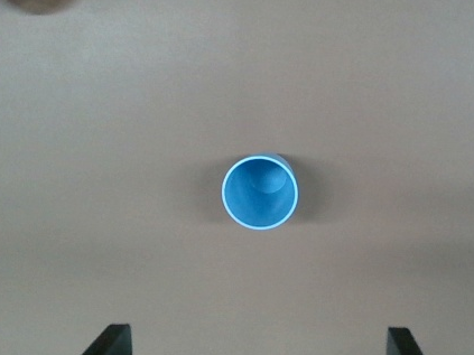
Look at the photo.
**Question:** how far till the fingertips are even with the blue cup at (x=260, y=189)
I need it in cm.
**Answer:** 39.5 centimeters

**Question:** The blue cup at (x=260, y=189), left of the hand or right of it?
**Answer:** left

